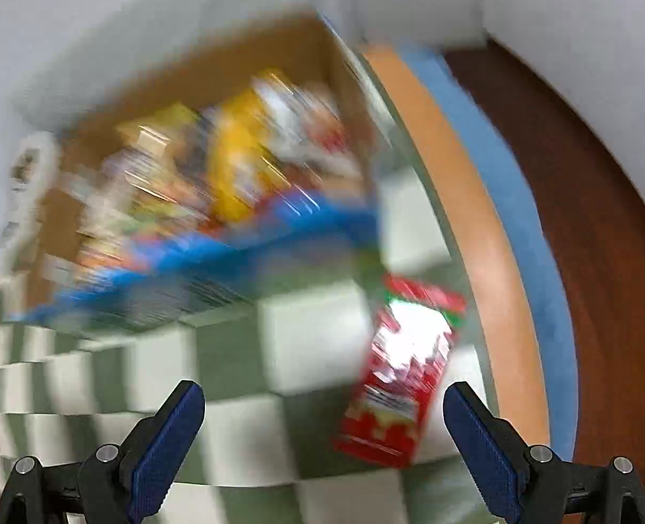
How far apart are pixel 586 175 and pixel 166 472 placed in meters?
1.652

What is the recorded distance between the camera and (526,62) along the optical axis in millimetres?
1362

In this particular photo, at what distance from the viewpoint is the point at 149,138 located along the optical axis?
319 millimetres

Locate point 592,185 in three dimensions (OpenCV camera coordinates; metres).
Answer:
(1.184, -0.376, 1.057)

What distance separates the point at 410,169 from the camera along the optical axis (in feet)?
0.878

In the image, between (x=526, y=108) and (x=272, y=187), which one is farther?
(x=526, y=108)

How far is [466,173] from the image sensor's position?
0.248 metres

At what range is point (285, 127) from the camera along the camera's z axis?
269mm

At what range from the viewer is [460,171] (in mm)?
251

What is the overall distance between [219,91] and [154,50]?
1323 mm

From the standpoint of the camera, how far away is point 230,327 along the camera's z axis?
0.266m

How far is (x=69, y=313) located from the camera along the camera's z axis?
0.724 feet

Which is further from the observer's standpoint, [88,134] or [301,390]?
[88,134]

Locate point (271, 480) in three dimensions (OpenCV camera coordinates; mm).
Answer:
(-41, 170, 215)

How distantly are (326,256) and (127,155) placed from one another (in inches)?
12.87

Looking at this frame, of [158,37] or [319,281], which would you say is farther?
[158,37]

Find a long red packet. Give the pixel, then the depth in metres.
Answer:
[402, 364], 0.222 metres

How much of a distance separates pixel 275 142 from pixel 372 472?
0.911 feet
